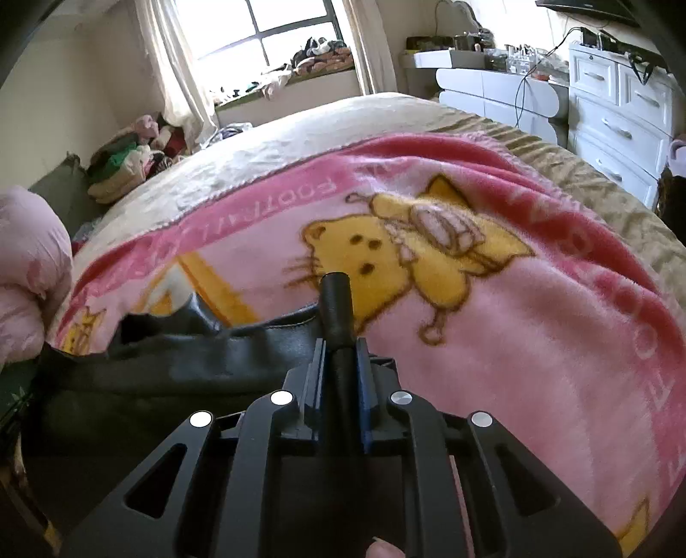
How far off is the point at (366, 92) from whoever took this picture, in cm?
190.0 centimeters.
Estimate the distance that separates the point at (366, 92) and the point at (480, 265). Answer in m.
2.400 meters.
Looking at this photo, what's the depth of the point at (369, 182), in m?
0.336 meters.
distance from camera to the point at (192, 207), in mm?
489 millimeters.
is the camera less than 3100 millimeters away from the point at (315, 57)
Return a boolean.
True
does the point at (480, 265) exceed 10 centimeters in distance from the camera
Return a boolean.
True
